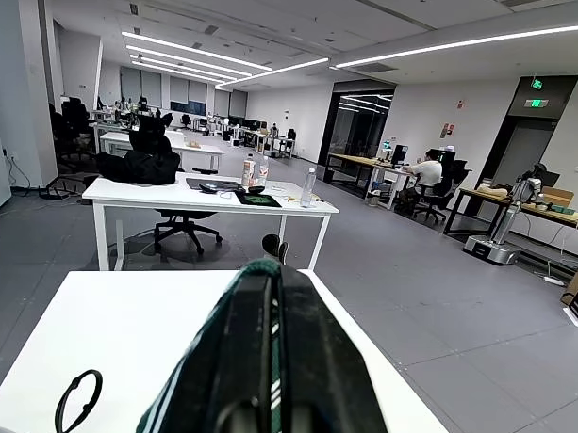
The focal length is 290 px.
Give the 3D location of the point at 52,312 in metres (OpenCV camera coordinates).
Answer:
(-0.472, 0.191, 0.549)

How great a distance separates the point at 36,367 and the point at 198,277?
0.366m

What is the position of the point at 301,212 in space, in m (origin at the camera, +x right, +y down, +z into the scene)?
(0.062, -0.019, 1.470)

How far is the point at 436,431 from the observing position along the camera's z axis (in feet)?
1.425

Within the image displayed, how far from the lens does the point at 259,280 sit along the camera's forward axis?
0.274 ft

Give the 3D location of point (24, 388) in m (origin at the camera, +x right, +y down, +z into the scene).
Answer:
(-0.385, 0.250, 0.384)

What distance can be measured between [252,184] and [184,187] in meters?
0.362

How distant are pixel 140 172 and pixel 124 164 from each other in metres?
0.074

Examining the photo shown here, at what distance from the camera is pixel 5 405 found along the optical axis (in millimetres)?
353

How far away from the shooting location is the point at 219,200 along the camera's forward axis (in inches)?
53.84

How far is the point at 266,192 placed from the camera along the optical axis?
162.5cm

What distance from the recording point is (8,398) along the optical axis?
0.364 metres

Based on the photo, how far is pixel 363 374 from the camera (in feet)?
0.194

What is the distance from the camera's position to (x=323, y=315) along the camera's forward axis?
6.9 centimetres

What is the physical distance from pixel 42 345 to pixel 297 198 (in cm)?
126.6

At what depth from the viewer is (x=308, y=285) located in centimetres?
8.1
